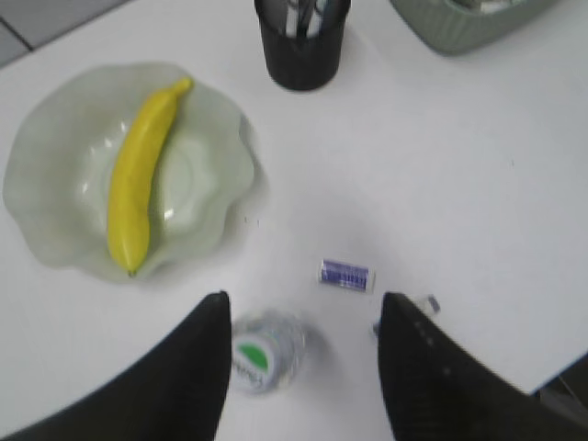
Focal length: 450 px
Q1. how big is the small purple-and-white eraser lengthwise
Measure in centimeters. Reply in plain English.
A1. It's about 5.3 centimeters long.

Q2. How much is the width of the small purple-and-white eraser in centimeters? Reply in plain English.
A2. roughly 2.3 centimeters

